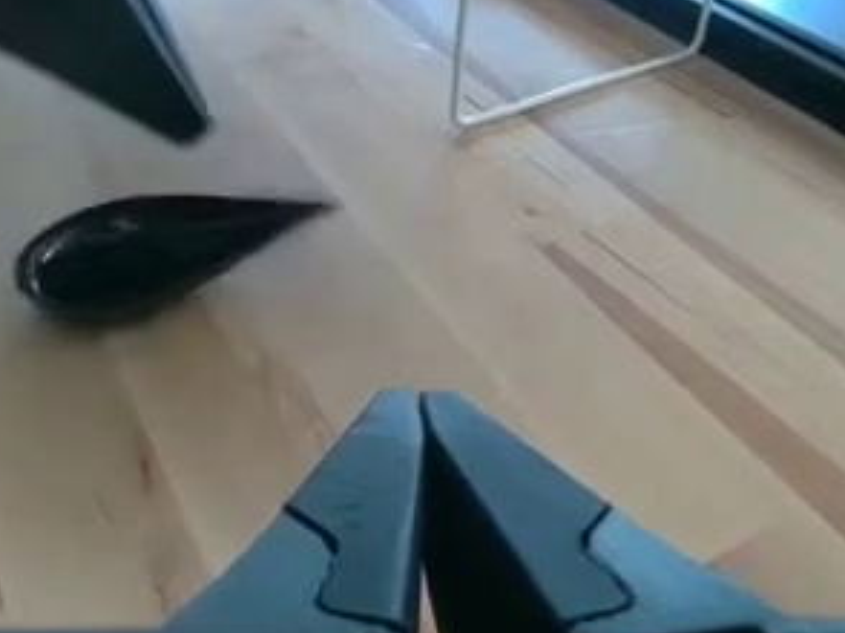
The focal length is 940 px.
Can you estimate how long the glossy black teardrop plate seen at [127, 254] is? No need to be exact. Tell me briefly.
0.08 m or so.
